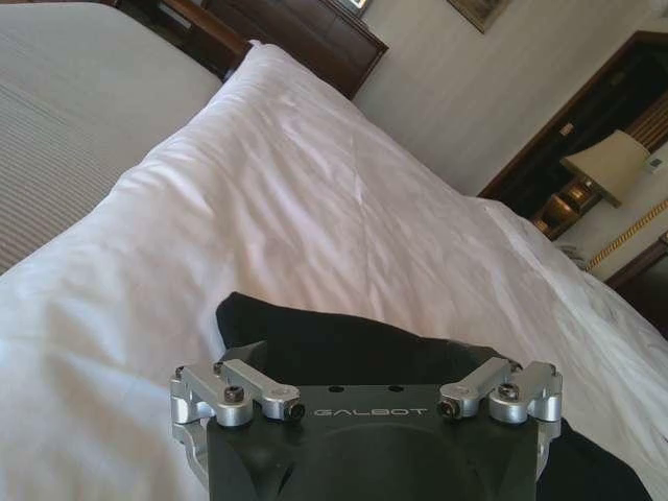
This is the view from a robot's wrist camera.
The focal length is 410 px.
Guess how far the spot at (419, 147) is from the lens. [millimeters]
3638 mm
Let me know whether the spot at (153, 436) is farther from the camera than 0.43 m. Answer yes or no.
no
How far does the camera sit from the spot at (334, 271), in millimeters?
504 mm
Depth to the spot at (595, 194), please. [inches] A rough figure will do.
99 in
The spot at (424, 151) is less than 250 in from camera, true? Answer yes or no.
yes
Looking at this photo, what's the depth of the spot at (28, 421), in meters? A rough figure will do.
0.20 m
